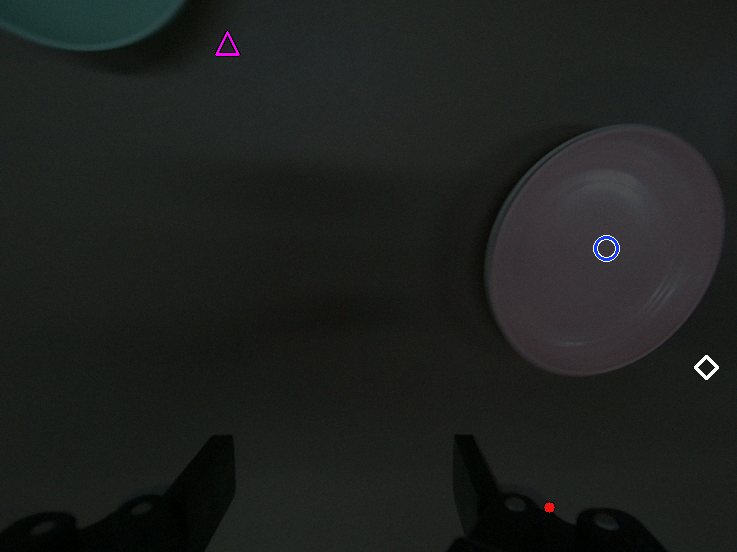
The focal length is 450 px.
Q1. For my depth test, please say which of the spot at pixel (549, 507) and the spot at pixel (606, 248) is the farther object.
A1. spot at pixel (549, 507)

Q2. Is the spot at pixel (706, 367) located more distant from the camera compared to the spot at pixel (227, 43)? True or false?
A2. true

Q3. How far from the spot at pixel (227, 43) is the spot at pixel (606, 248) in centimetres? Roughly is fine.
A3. 32

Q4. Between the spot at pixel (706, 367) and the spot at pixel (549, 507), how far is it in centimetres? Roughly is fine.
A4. 21

